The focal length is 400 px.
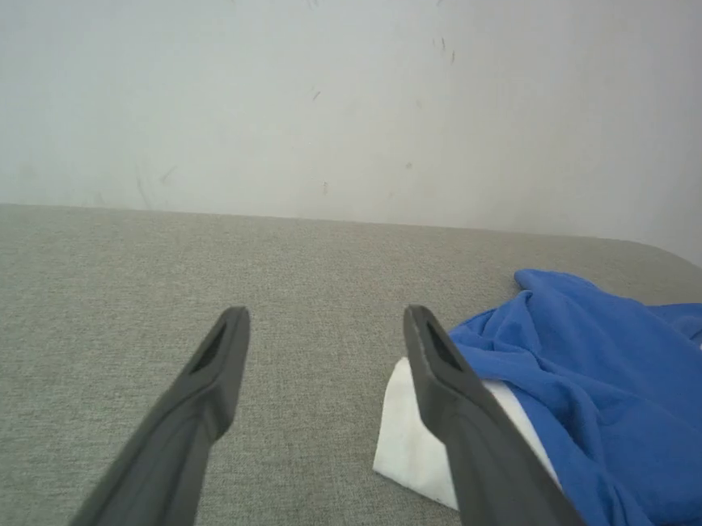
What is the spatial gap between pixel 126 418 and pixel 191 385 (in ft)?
0.533

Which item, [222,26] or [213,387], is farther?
[222,26]

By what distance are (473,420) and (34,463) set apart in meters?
0.209

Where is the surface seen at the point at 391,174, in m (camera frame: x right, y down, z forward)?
(0.061, -0.137, 0.621)

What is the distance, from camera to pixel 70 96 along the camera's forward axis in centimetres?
48.2

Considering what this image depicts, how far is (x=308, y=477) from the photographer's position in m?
0.194

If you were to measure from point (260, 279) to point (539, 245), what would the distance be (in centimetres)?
36.0

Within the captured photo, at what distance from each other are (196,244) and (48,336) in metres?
0.150

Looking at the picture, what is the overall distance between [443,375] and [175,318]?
232mm

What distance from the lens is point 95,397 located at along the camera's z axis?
8.21 inches

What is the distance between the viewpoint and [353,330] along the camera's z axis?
28.5 centimetres

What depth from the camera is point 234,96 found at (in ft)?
1.707

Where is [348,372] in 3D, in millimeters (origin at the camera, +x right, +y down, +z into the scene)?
(-2, 69, 250)

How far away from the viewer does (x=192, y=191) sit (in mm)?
577

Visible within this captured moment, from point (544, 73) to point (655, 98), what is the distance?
0.216 m

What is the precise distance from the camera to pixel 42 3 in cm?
42.6

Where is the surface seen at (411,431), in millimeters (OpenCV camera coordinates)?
(31, 87, 207)

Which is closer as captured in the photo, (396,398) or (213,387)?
(213,387)

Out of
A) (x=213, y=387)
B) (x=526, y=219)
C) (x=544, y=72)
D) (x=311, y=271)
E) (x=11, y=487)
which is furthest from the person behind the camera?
(x=526, y=219)

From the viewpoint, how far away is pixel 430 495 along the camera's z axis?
19.7cm

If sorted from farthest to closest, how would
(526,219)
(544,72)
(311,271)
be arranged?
(526,219) > (544,72) > (311,271)

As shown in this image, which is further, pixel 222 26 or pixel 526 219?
pixel 526 219

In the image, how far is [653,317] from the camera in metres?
0.289
